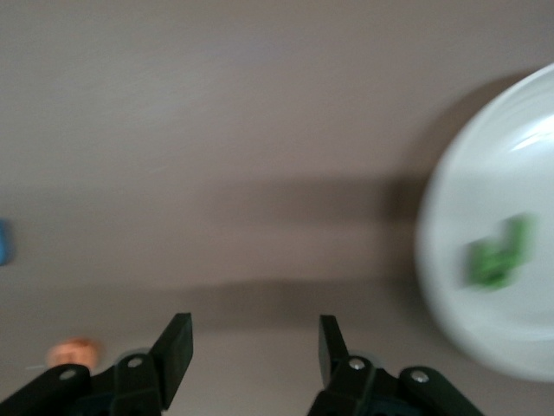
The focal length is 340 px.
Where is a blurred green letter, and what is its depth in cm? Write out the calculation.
Position in the image: (500, 251)
Opposite edges: (468, 247), (528, 254)
Size in the image = sqrt((528 - 468)^2 + (254 - 247)^2) = 60 px
Physical size ≈ 4.1 cm
Depth = focal length * physical size / size in the image = 340 * 4.1 / 60 = 23.2 cm
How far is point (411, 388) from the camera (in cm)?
10.0
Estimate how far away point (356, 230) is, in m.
0.222
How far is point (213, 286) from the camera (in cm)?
23.1
